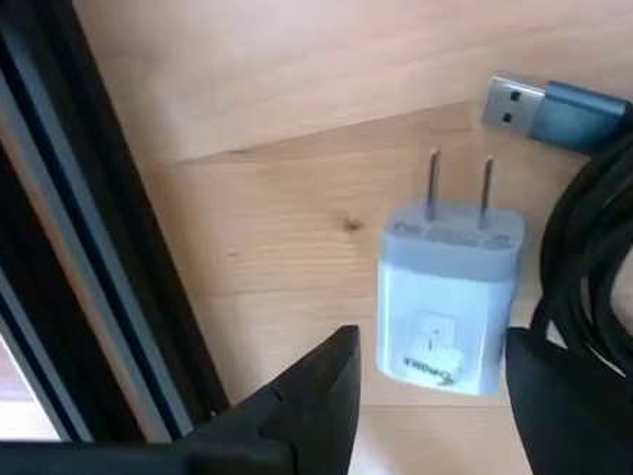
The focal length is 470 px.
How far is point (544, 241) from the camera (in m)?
0.115
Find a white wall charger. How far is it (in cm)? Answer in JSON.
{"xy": [450, 260], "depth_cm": 9.9}
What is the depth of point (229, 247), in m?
0.154
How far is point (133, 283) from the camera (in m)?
0.148
